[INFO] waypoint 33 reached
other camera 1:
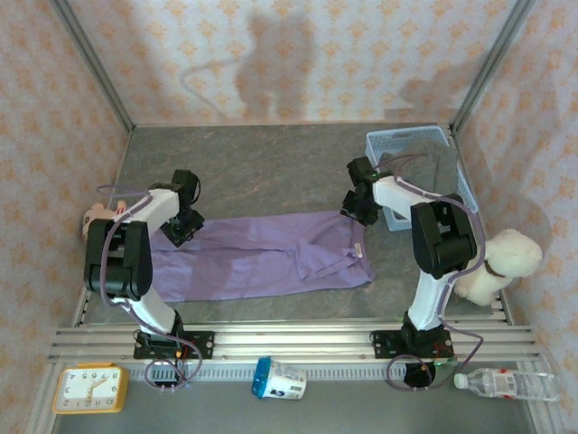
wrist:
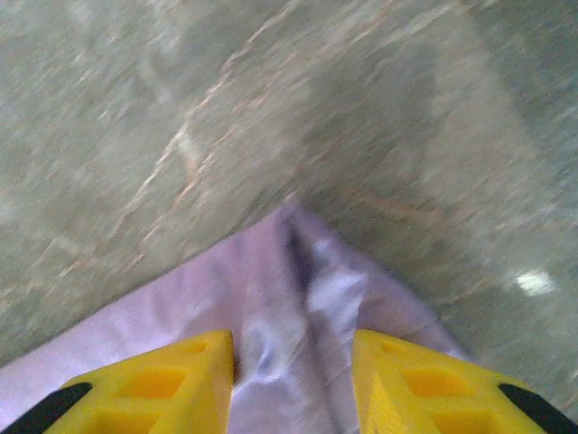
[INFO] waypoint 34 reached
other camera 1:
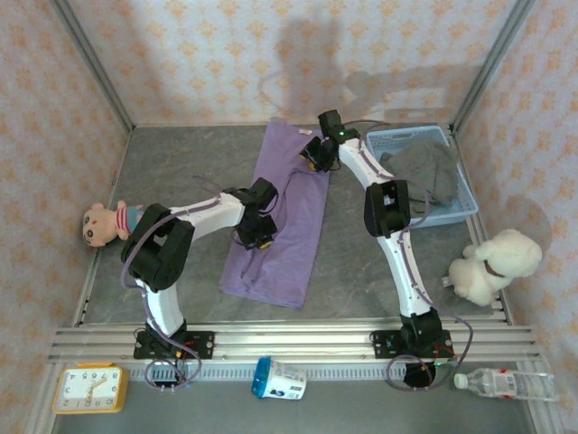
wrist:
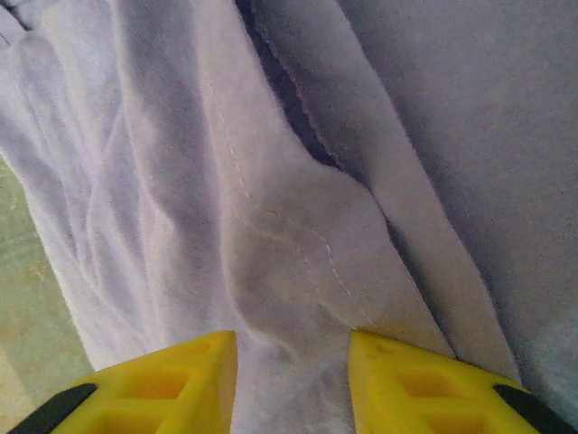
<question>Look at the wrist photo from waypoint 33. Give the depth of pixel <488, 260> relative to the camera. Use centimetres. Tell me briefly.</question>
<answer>Roughly 8.6 cm.</answer>
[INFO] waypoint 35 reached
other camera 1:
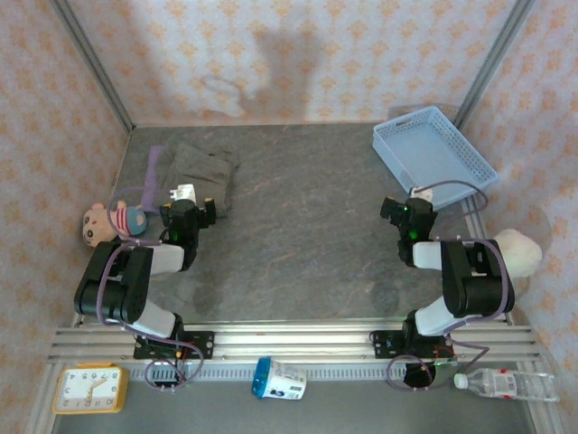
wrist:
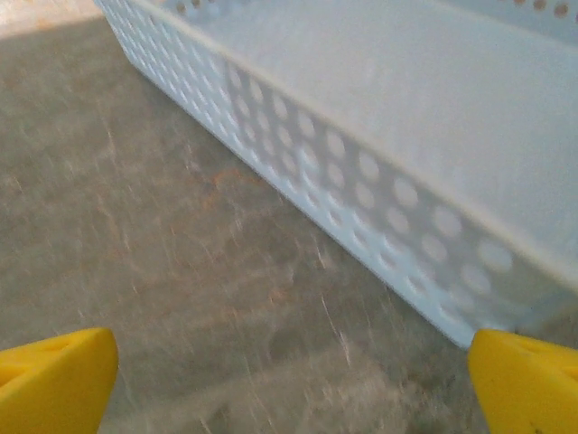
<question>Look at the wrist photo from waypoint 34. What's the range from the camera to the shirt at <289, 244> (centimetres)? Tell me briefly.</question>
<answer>Close to 8.9 cm.</answer>
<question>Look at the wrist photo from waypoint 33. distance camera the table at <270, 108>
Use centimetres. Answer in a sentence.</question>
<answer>The depth is 8.5 cm.</answer>
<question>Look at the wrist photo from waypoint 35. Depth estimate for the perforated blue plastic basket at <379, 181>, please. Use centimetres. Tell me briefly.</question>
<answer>About 11.1 cm from the camera.</answer>
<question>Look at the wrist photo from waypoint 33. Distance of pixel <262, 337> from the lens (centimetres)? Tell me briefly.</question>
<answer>10.1 cm.</answer>
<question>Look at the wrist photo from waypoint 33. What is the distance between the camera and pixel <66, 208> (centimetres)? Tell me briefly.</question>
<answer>Depth: 10.5 cm.</answer>
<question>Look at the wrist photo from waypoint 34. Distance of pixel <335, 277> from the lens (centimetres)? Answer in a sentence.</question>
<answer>I'd say 8.5 cm.</answer>
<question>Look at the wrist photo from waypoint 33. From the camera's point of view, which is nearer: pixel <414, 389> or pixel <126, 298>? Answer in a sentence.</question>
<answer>Pixel <414, 389> is the nearer one.</answer>
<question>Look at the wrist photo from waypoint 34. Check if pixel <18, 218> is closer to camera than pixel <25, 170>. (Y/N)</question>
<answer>N</answer>
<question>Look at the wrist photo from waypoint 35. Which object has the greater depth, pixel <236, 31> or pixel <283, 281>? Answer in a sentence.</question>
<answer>Pixel <236, 31>, it's more distant.</answer>
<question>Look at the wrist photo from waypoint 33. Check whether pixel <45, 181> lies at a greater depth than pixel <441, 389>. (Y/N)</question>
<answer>Y</answer>
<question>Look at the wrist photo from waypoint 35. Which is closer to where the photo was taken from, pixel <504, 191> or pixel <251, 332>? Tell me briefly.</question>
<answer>Going with pixel <251, 332>.</answer>
